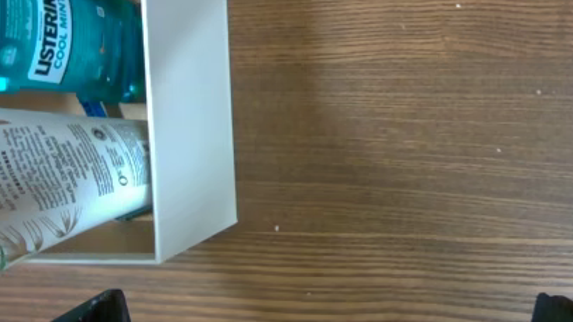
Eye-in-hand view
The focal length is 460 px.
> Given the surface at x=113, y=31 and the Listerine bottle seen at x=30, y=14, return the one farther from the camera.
the surface at x=113, y=31
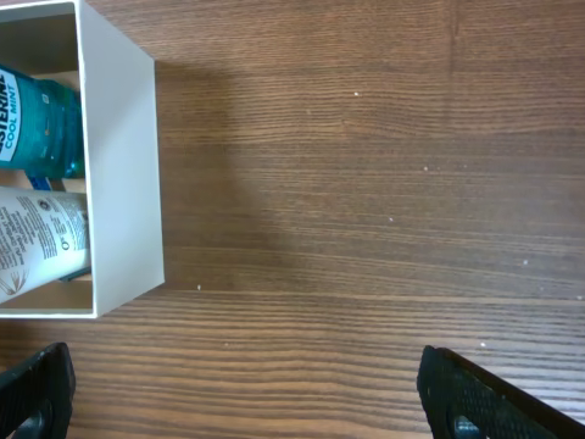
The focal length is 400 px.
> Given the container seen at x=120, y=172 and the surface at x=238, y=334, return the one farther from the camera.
the surface at x=238, y=334
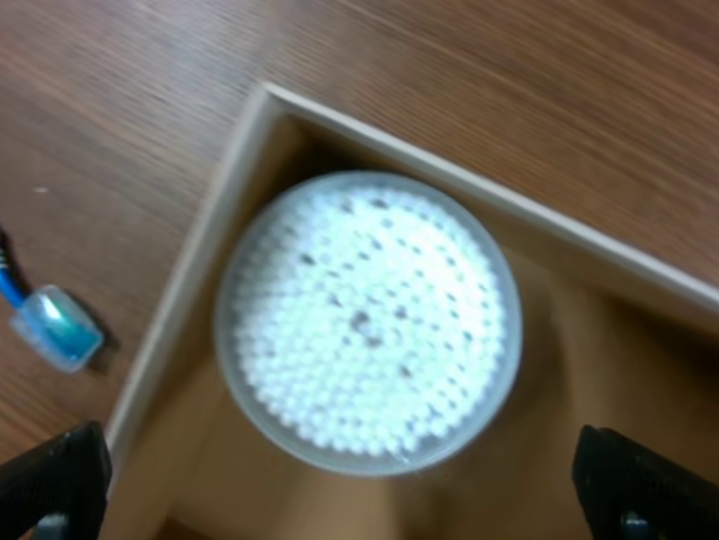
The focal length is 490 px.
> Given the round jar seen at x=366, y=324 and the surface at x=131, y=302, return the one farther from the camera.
the surface at x=131, y=302
